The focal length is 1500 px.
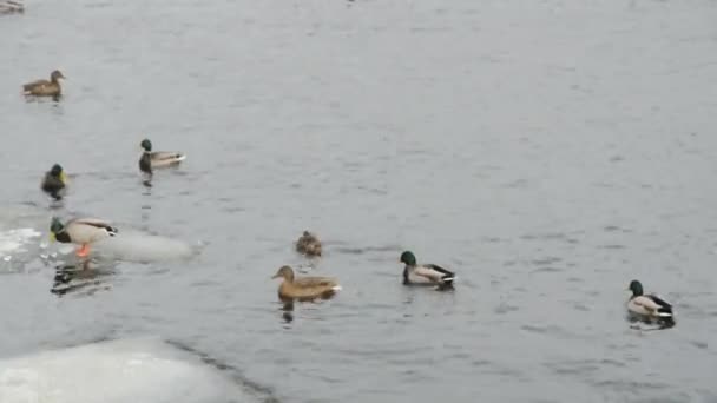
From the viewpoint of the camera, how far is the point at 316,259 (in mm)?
25703

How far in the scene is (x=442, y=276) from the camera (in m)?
24.1

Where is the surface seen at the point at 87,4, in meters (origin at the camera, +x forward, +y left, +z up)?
(54.69, 9.84, 7.18)

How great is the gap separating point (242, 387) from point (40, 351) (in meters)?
3.08

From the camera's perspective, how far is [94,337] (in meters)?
21.9

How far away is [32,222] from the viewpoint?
2720 cm

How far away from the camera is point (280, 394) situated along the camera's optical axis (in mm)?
20078

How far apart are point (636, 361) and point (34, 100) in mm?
22594

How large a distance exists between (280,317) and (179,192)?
25.7ft

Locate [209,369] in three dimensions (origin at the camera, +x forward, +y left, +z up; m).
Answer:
(20.73, 2.06, -2.32)

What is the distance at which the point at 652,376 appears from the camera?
811 inches

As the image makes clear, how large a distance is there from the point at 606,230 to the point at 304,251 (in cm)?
562

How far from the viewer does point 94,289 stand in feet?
78.9

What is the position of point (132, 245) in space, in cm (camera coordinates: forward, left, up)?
(2602, 391, -77)

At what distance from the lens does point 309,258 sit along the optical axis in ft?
84.4

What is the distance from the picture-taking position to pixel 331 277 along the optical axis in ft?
80.5

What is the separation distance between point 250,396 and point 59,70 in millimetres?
25179

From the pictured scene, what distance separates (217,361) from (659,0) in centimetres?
3510
